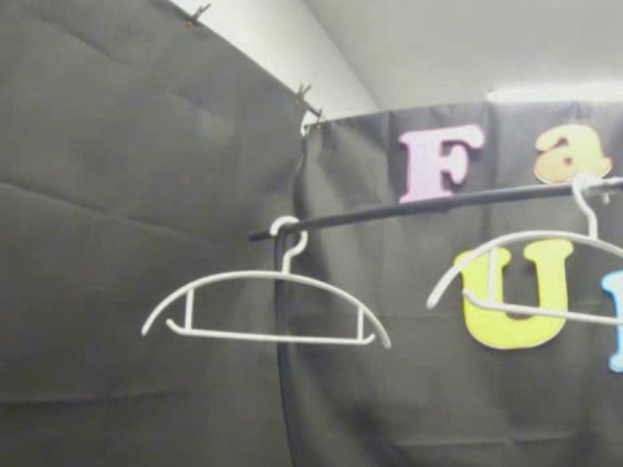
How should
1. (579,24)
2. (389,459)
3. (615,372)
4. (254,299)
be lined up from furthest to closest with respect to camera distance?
1. (579,24)
2. (254,299)
3. (389,459)
4. (615,372)

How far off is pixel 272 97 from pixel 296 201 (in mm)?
468

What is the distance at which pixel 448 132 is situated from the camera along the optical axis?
1448 mm

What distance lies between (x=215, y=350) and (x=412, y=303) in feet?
1.825

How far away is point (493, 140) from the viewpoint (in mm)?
1357

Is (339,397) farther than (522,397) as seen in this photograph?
Yes

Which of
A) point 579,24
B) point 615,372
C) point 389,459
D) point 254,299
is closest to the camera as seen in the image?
point 615,372

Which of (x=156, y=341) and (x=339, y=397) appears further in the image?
(x=339, y=397)

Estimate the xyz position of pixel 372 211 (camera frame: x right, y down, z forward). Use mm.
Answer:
(87, -35, 627)

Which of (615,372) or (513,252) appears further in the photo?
(513,252)

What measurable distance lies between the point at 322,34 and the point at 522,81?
154.2cm

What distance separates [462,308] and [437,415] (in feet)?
1.076

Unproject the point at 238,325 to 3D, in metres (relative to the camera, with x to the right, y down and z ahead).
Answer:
(-0.204, 0.259, 1.119)

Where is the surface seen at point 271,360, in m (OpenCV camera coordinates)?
(-0.130, 0.386, 1.167)

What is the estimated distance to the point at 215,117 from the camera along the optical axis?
1.287 meters

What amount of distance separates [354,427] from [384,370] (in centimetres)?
20.0

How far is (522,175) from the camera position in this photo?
1.244 meters

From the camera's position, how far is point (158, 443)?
786 millimetres

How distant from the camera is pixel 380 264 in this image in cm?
130.9

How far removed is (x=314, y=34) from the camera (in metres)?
2.799

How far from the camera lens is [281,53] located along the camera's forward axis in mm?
2437

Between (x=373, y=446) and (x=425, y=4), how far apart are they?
281.4 cm

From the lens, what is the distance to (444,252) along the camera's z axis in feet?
3.965
